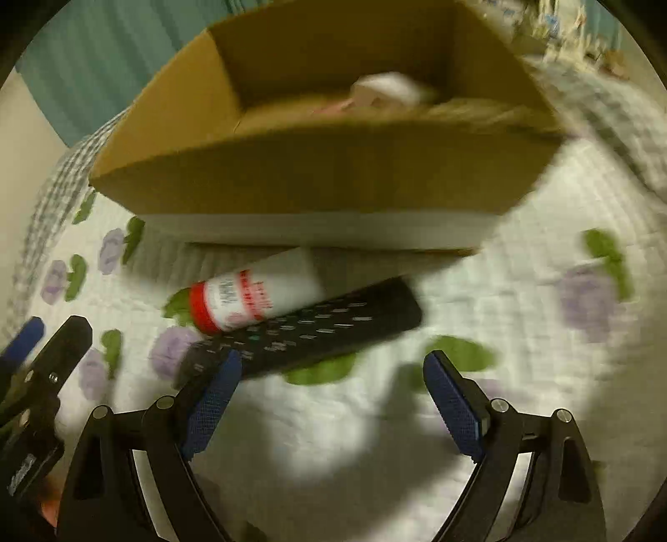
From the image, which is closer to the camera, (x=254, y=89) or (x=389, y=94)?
(x=389, y=94)

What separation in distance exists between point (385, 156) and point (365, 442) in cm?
12.8

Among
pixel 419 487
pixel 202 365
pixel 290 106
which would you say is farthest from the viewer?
pixel 290 106

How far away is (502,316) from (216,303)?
0.162m

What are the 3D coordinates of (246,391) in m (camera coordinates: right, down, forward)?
(-0.051, 0.065, 0.134)

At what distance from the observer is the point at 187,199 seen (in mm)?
100

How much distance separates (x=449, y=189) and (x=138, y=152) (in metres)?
0.177

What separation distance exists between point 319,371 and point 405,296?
0.061 metres

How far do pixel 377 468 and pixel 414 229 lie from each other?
121mm

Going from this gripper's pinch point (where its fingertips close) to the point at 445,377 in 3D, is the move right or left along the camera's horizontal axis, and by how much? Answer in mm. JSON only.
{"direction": "right", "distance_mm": 42}

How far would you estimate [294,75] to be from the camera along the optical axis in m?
0.194

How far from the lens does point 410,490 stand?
0.312ft

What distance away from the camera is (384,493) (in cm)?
9.7

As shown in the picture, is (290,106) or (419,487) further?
(290,106)

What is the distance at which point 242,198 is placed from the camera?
97mm

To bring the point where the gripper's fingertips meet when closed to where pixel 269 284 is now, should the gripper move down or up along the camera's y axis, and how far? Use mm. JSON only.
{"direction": "up", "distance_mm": 34}

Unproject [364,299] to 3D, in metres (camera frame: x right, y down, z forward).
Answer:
(0.017, 0.010, 0.134)

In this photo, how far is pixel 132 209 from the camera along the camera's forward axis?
0.365 ft

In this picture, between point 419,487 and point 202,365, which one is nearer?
point 419,487

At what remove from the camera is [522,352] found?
0.109 m

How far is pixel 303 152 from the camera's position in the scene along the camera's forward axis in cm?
6.9

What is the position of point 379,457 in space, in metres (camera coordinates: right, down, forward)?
(0.024, 0.091, 0.108)

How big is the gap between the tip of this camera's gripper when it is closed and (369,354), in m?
0.019

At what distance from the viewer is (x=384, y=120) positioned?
5.5 centimetres

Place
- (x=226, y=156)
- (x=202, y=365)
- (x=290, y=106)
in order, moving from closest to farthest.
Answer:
1. (x=226, y=156)
2. (x=202, y=365)
3. (x=290, y=106)

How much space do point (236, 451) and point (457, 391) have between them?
122 millimetres

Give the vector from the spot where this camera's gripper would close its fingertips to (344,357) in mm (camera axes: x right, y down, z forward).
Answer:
(5, 5, 5)
